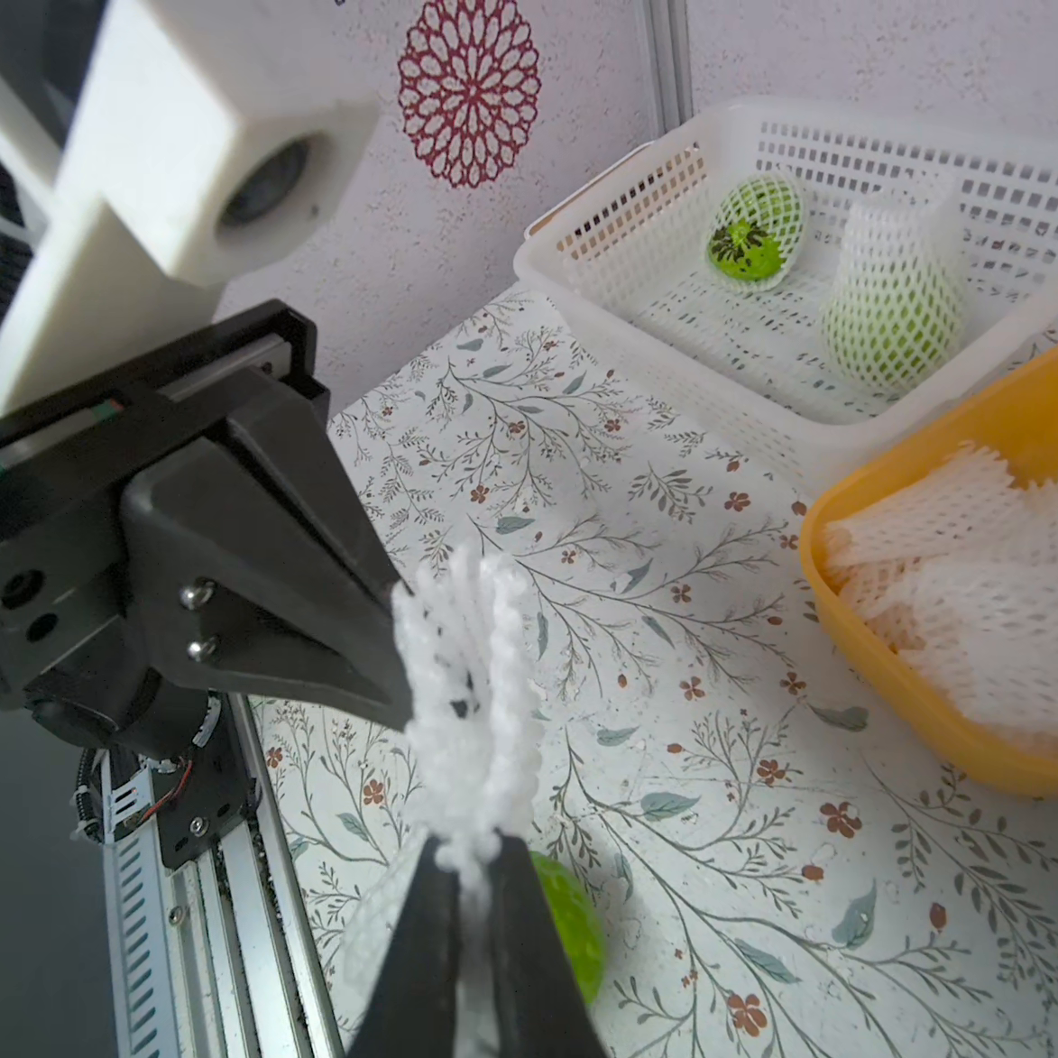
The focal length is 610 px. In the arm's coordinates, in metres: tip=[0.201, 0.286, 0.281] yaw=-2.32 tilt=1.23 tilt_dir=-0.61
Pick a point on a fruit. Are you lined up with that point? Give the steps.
Fruit: pixel (570, 892)
Where the gripper would land if lowered straight down: (689, 1042)
Gap right in the image ≈ -0.038 m
Gap up in the image ≈ 0.049 m
Image right, in the arm's axes = (cos(yaw), sin(yaw)) = (cos(-2.32), sin(-2.32)) = (-0.681, -0.732)
Image up, in the arm's axes = (-sin(yaw), cos(yaw)) = (0.732, -0.681)
Move = gap right × image right + gap up × image up = -0.038 × (-0.681, -0.732) + 0.049 × (0.732, -0.681) = (0.062, -0.006) m
Goal = tip + move = (0.201, 0.286) + (0.062, -0.006) = (0.263, 0.280) m
Length of the move = √(0.062² + (-0.006)²) = 0.062 m
Lined up (within 0.02 m)? 0.062 ≥ 0.02, so no
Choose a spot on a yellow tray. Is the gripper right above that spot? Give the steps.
Yellow tray: pixel (1057, 415)
Where the gripper would land if lowered straight down: (689, 1042)
Gap right in the image ≈ 0.276 m
Gap up in the image ≈ 0.264 m
Image right, in the arm's axes = (cos(yaw), sin(yaw)) = (cos(-2.32), sin(-2.32)) = (-0.681, -0.732)
Image up, in the arm's axes = (-sin(yaw), cos(yaw)) = (0.732, -0.681)
Move = gap right × image right + gap up × image up = 0.276 × (-0.681, -0.732) + 0.264 × (0.732, -0.681) = (0.005, -0.382) m
Goal = tip + move = (0.201, 0.286) + (0.005, -0.382) = (0.206, -0.096) m
Length of the move = √(0.005² + (-0.382)²) = 0.382 m
Lined up (within 0.02 m)? 0.382 ≥ 0.02, so no
